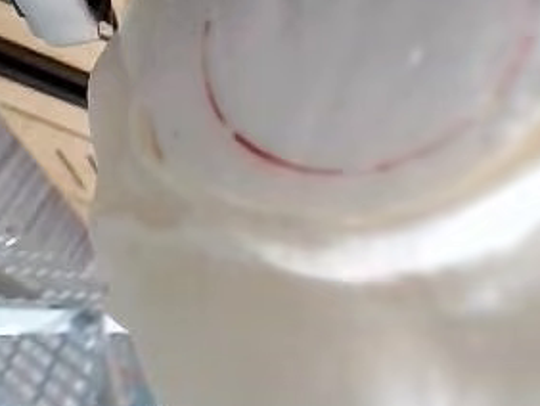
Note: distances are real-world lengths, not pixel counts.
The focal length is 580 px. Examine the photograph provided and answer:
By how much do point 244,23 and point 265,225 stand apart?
0.02 metres

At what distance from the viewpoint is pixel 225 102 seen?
69mm

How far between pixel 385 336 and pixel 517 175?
0.070ft

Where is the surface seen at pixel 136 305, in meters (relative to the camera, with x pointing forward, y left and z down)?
(0.079, 0.018, 0.014)

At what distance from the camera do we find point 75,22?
0.337 feet

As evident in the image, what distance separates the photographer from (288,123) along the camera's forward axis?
0.07 meters

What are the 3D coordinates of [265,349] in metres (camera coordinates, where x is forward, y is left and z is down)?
(0.070, 0.001, 0.017)

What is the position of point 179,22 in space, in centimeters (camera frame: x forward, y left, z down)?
(7.5, 1.2, -2.4)

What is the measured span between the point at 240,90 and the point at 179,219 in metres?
0.02

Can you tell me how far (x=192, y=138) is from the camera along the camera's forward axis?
0.07m

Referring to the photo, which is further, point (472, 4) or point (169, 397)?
point (169, 397)

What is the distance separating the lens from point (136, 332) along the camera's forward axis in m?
0.08

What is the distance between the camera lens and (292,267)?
6.7 cm

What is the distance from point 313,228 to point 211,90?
21 millimetres

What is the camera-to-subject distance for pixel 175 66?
74 mm

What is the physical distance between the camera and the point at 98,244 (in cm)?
8.3

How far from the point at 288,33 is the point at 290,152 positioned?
0.045ft

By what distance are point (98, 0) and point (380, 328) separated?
77 mm

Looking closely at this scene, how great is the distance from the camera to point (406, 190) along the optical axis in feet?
0.20

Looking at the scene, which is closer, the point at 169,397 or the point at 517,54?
the point at 517,54
